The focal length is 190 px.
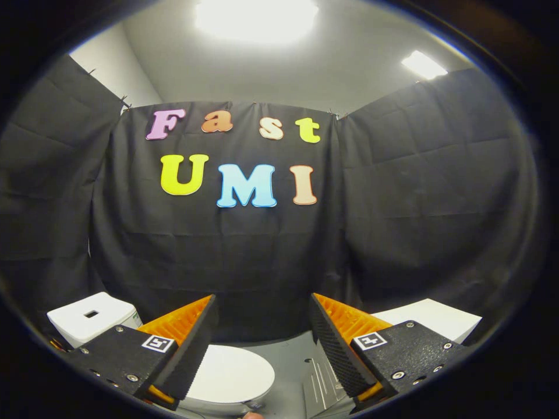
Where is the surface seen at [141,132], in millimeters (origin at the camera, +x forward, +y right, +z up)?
(1080, -1057, 712)

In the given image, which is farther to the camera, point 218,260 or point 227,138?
point 227,138

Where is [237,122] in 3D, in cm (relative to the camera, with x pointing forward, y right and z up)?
(129.4, -30.9, 76.6)

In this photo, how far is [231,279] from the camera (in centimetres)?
102.9

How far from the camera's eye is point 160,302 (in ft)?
2.92

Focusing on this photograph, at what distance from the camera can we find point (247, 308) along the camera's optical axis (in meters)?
1.02

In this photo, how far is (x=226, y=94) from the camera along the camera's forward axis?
2.45m

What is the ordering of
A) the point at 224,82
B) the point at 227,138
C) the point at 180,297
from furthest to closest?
the point at 224,82 > the point at 227,138 > the point at 180,297

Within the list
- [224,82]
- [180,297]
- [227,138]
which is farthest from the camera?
[224,82]

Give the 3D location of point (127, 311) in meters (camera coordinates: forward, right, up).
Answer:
(0.395, -0.507, -0.390)

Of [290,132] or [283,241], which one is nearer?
[283,241]

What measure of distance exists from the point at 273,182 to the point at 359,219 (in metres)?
0.59

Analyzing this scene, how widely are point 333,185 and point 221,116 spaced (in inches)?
41.14

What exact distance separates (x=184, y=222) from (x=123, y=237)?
1.526 feet

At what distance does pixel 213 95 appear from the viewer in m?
2.46

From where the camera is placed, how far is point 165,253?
0.97 m

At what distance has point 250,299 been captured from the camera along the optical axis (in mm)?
1034

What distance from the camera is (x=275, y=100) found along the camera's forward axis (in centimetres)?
254.5

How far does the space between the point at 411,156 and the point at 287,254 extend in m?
0.98

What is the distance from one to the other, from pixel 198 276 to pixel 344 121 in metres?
1.70

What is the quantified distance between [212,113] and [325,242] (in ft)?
4.63

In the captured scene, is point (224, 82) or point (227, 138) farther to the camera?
point (224, 82)

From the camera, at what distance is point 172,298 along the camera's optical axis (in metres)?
0.92
